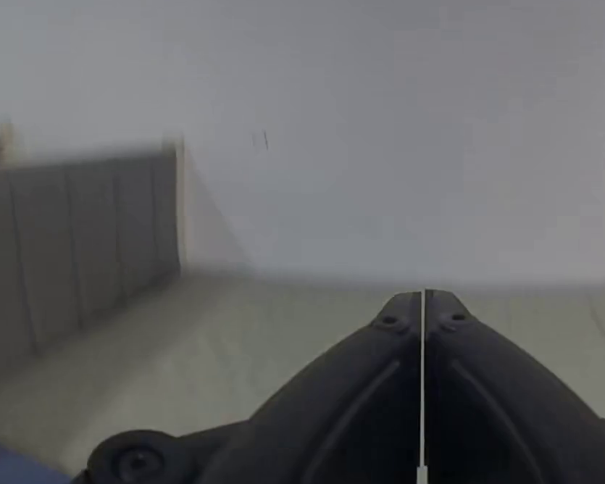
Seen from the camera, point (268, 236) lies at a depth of 4.2 ft.
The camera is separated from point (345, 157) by 3.8 ft.
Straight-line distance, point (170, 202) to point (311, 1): 2.4 ft.
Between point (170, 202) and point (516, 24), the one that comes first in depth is point (516, 24).
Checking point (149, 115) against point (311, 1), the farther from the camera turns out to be point (149, 115).
